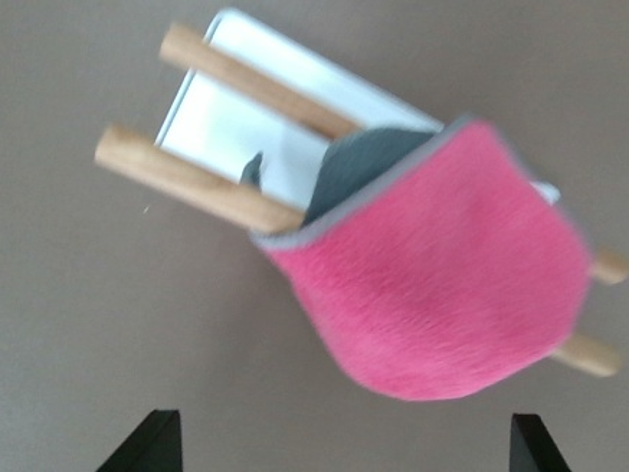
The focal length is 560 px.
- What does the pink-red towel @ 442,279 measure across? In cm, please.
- 10.3 centimeters.
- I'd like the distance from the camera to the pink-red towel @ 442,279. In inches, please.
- 7.6 inches.
